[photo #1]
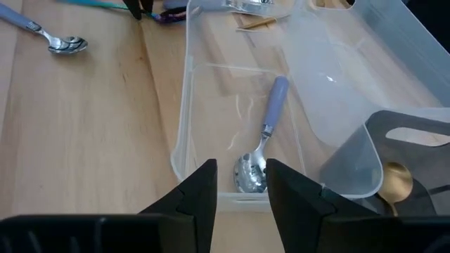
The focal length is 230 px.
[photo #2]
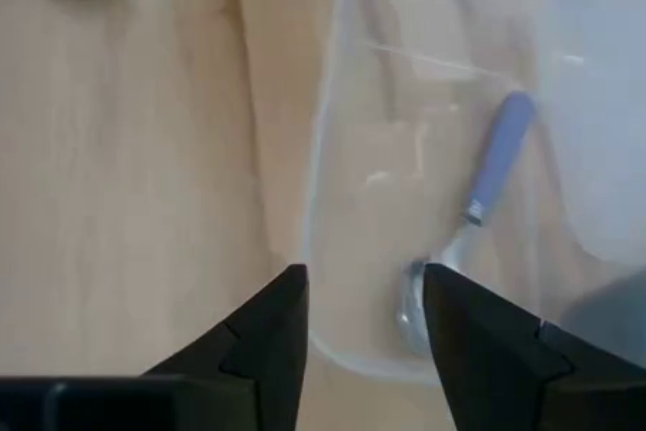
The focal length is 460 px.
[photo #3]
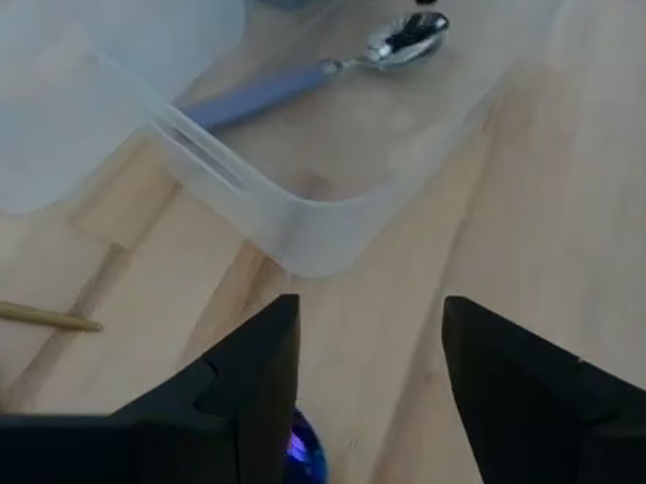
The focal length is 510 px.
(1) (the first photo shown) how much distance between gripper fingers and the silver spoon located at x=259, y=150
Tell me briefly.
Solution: Distance is 12.5 cm.
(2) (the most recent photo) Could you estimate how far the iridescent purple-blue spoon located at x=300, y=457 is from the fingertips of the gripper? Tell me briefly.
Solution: I'd put it at 9.7 cm.
